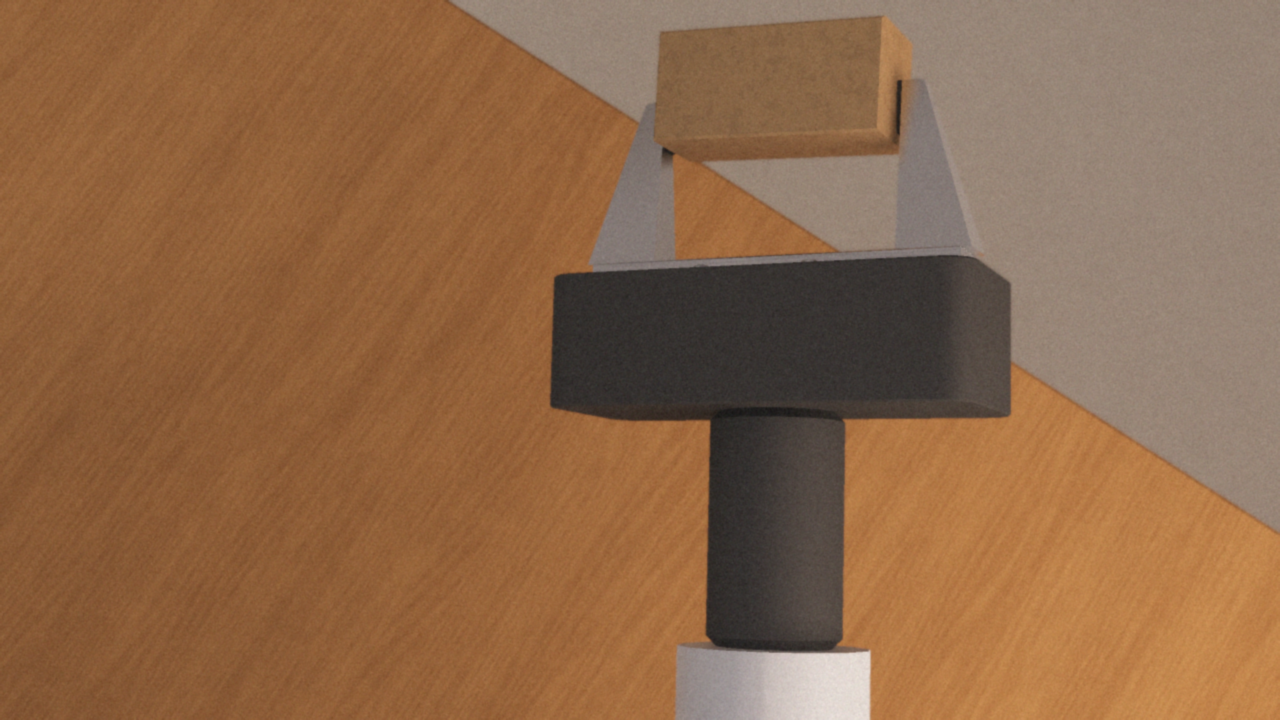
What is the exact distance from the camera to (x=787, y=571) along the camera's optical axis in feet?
1.60

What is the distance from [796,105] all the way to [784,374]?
3.29 inches

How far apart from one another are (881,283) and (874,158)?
1243mm

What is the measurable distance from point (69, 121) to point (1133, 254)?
4.015 feet

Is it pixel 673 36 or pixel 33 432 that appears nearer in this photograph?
pixel 673 36

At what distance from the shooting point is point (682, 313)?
0.50 metres

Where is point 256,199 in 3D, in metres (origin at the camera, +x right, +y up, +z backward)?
(-0.164, 0.069, -0.725)

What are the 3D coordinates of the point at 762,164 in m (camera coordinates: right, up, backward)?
(0.122, 0.194, -1.682)

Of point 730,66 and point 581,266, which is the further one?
point 581,266

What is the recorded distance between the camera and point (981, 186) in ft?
5.57

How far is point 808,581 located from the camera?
49.1 cm

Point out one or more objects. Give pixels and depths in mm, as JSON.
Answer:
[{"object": "box", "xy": [781, 90], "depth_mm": 509}]

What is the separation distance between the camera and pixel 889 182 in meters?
1.69

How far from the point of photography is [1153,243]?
1.70 m

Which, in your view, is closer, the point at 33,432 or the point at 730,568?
the point at 730,568

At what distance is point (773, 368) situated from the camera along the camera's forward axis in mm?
485

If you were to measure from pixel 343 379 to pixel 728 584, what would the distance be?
272 millimetres

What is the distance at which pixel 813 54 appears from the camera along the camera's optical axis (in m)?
0.51
